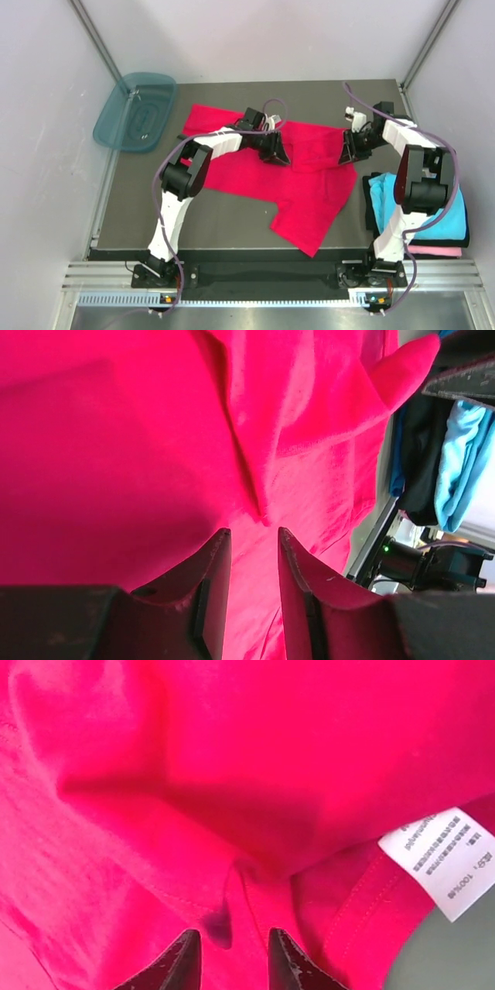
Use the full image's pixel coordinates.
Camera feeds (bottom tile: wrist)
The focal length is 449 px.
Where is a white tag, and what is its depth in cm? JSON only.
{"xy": [447, 861], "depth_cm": 13.0}
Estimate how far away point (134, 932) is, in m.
0.22
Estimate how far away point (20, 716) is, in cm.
18.1
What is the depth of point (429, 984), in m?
0.17
